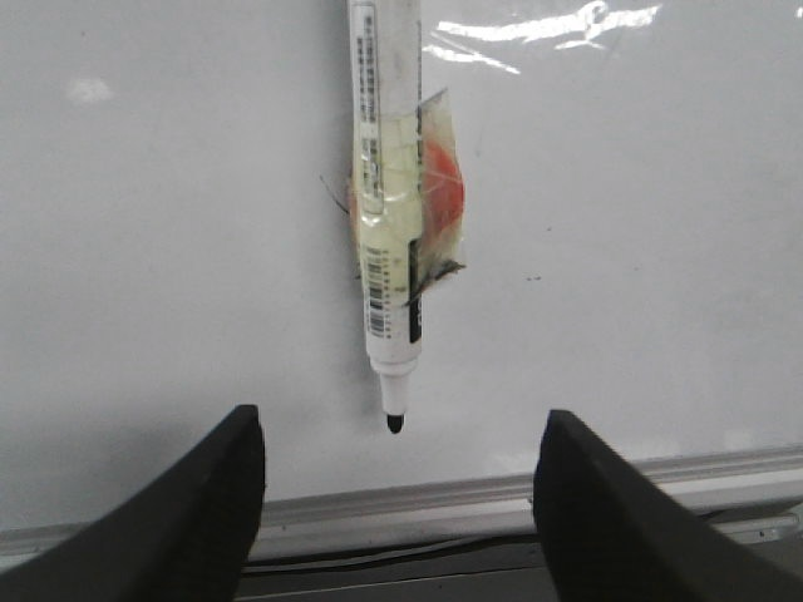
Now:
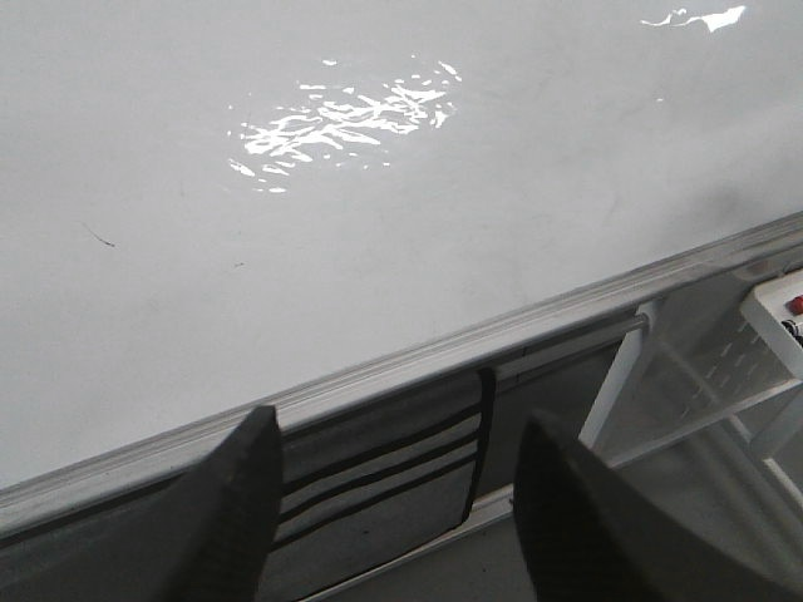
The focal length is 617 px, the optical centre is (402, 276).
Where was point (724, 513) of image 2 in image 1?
out of view
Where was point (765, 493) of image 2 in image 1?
out of view
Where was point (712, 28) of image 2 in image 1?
out of view
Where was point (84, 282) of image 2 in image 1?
[301, 267]
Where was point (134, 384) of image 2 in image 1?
[340, 420]
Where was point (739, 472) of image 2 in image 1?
out of view
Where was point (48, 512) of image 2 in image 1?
hidden
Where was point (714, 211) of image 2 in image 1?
out of view
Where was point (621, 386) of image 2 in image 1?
out of view
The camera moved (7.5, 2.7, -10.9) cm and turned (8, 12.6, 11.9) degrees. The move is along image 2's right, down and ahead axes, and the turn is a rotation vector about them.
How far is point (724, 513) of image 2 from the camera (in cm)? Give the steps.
Same point in image 1: out of view, so can't triangulate
Estimated depth ≈ 110.0 cm
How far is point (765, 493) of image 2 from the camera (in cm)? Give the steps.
Same point in image 1: out of view, so can't triangulate
Estimated depth ≈ 112.3 cm
